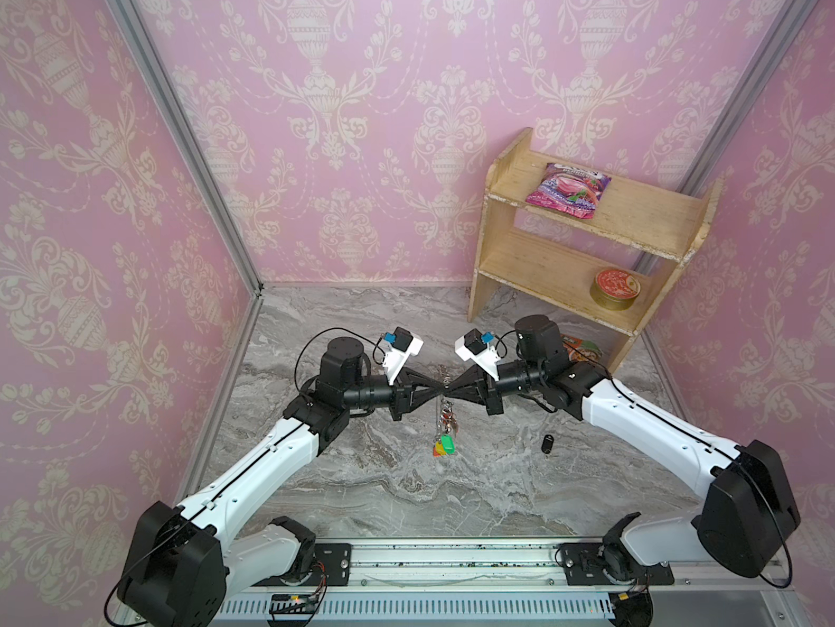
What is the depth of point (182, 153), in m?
0.906
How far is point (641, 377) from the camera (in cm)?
102.0
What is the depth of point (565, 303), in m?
0.902
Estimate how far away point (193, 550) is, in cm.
39.4
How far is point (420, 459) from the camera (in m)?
0.885
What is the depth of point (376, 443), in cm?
90.4
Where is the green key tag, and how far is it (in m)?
(448, 445), 0.729 m
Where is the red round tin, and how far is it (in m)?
(611, 289), 0.876 m
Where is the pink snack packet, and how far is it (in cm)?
(575, 192), 75.9 cm
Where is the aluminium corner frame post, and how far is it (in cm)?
(183, 120), 86.6 cm
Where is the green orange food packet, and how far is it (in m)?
(581, 350), 1.054 m
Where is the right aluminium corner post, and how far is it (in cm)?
(702, 168), 93.4 cm
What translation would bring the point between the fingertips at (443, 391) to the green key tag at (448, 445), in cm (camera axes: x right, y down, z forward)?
0.8, 10.2, 0.4
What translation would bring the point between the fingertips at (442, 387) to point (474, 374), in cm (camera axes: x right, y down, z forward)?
5.4, -3.0, -3.4
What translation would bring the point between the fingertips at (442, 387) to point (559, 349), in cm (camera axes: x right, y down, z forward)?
18.4, -7.7, -9.0
